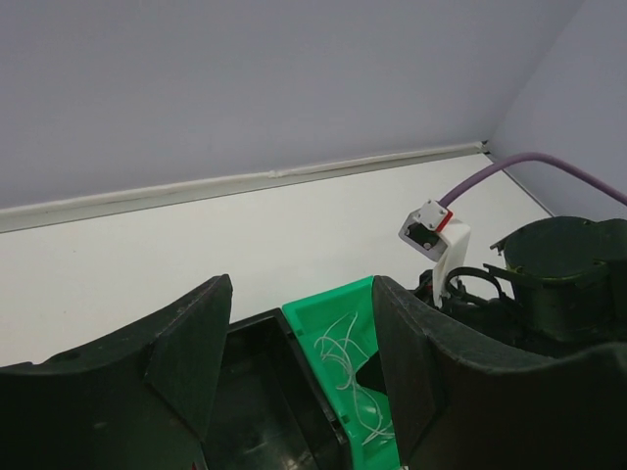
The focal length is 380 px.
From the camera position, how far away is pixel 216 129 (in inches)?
21.26

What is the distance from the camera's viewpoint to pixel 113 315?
420 mm

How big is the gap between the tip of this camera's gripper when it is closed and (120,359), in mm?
86

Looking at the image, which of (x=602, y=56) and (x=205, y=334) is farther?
(x=602, y=56)

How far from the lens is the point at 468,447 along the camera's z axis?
6.2 centimetres

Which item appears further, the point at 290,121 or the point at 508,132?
the point at 508,132

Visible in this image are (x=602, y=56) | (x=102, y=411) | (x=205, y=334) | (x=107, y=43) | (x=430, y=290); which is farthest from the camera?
(x=602, y=56)

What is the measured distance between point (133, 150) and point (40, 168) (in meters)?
0.11

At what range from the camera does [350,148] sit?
2.309 ft

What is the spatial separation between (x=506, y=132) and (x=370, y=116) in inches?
15.48

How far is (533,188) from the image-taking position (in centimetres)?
83.5

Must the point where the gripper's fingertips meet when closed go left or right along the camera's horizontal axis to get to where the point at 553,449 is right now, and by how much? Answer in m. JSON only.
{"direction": "right", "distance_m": 0.032}

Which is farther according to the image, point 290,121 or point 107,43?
point 290,121

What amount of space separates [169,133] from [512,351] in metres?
0.52

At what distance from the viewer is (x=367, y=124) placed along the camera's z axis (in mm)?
677

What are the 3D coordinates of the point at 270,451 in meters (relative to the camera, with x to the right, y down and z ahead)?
(-0.044, 0.204, 0.367)

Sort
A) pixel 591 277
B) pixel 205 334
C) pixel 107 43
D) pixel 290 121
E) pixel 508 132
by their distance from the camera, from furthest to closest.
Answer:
pixel 508 132
pixel 290 121
pixel 107 43
pixel 591 277
pixel 205 334

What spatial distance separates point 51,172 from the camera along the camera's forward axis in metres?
0.48

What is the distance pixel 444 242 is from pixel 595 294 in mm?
101

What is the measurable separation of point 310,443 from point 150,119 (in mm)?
421

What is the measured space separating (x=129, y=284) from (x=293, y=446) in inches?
10.21

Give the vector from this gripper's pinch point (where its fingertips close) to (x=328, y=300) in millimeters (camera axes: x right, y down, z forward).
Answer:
(19, 47, 260)

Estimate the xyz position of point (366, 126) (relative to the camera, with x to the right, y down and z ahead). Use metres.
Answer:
(0.090, -0.202, 0.681)

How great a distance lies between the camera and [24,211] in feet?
1.59

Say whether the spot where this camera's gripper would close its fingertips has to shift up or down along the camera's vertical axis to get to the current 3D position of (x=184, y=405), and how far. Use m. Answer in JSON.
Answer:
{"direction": "down", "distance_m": 0.025}

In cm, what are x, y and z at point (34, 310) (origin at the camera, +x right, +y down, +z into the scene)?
(-30.0, 7.5, 40.4)

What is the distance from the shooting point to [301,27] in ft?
1.58
